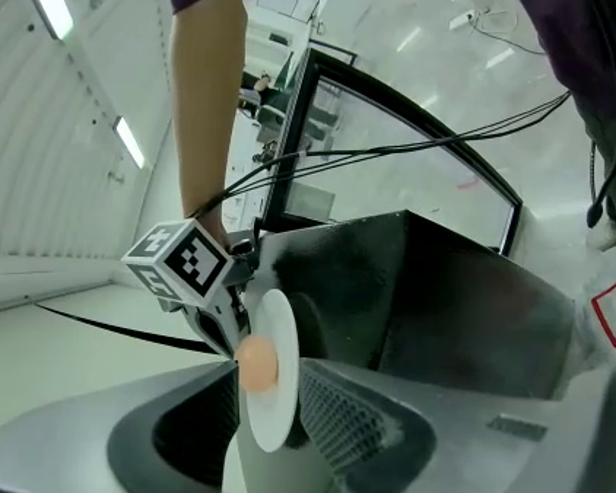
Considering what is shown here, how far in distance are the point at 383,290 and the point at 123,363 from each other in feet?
4.629

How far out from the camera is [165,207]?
152.72 inches

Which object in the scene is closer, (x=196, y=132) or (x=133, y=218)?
(x=196, y=132)

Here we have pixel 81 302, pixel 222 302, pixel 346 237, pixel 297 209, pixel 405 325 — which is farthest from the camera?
pixel 81 302

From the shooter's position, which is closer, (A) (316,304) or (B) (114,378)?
(A) (316,304)

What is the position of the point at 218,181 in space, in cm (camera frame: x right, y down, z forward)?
(-10.9, -8.2, 25.3)

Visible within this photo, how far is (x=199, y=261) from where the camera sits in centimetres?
18.7

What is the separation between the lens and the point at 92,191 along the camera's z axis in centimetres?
216.0

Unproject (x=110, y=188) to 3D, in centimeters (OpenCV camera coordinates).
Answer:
(-309.4, -96.7, 263.2)

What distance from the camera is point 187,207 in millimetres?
252

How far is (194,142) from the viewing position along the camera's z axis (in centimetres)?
22.0

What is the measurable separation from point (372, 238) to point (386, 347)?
6.3 centimetres

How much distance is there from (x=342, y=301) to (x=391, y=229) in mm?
59

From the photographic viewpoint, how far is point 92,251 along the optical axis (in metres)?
2.414

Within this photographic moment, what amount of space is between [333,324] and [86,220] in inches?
144.45

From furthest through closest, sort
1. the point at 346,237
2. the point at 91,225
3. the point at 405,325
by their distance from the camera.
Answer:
the point at 91,225 → the point at 346,237 → the point at 405,325

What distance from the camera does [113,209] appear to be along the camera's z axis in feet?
9.429

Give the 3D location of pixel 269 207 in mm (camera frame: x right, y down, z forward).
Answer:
(-80, -82, 456)

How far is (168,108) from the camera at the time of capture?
4120 mm

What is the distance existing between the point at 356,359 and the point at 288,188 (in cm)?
40.6

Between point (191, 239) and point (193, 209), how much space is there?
8.8 cm

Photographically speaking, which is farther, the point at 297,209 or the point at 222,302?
the point at 297,209

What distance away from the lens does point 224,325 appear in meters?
0.243
